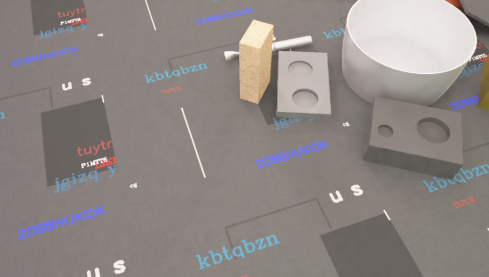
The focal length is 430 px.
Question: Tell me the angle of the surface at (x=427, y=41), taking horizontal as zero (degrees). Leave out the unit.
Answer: 80

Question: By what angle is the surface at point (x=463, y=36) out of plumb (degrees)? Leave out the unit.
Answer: 3

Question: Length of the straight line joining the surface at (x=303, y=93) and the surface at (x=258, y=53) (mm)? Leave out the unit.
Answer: 91

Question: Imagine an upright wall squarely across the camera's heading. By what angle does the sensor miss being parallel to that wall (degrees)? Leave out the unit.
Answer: 55

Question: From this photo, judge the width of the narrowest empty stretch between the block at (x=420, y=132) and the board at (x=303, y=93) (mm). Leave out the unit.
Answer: 41

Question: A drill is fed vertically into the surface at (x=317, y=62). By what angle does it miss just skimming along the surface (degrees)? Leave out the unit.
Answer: 90

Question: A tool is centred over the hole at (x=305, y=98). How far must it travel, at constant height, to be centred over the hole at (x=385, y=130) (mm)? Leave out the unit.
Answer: 95

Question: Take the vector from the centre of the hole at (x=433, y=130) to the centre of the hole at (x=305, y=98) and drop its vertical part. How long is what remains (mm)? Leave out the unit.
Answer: 136

